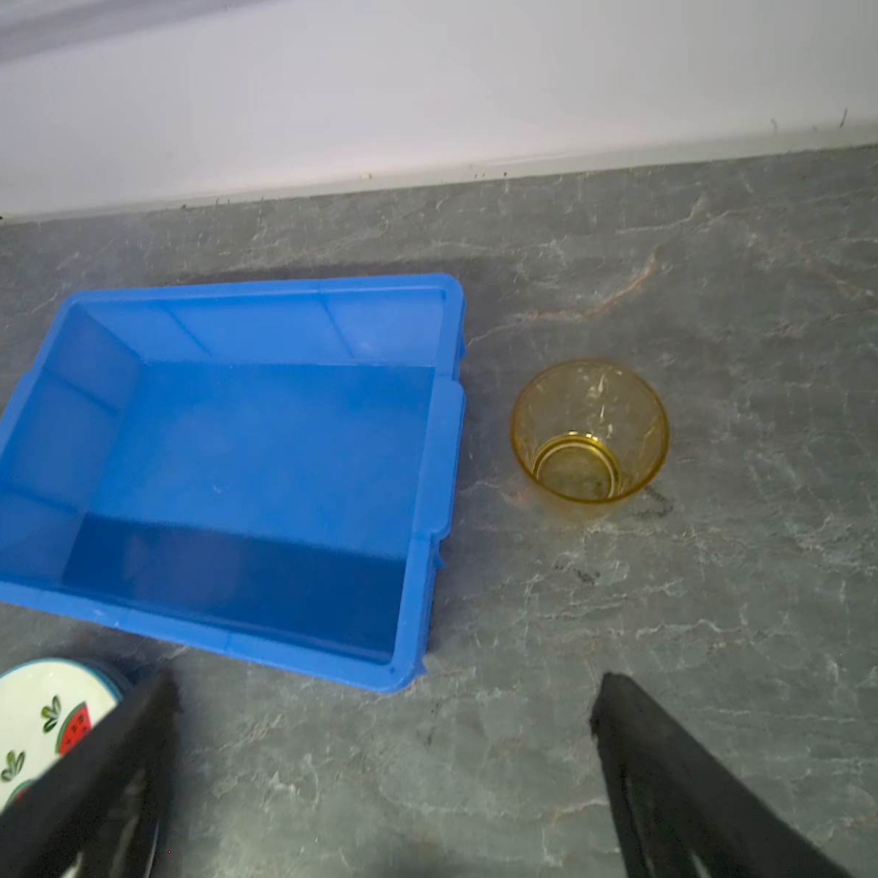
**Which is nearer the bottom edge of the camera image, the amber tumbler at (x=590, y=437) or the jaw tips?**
The jaw tips

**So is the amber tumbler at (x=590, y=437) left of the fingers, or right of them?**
Right

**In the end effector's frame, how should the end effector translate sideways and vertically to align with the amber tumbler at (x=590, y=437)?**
Right by 15.3 cm and down by 8.2 cm

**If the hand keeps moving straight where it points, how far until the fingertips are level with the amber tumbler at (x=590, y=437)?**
Roughly 25.1 cm

